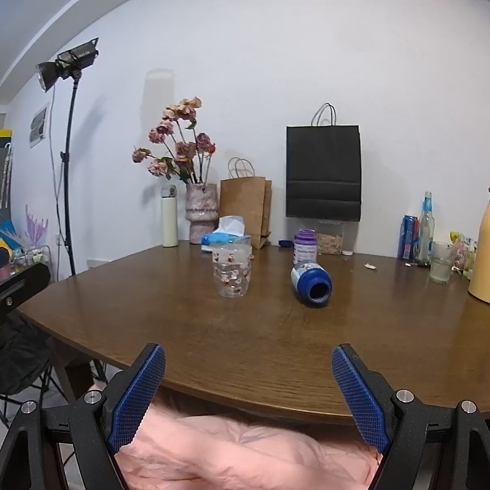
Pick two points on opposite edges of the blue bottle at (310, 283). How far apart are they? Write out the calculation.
Actual size ≈ 6.2 cm
Endpoints: (296, 291), (328, 275)
Size in pixels = √((328 − 296)² + (291 − 275)²) = 36 px
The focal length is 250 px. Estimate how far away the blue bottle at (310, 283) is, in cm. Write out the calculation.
Distance = focal length × actual size / size in pixels = 250 × 6.2 / 36 = 43.1 cm
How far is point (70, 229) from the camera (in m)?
1.34
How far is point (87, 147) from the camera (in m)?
1.14
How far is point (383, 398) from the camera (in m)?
0.07
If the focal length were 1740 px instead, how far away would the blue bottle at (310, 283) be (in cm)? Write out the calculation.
Distance = focal length × actual size / size in pixels = 1740 × 6.2 / 36 = 299.7 cm
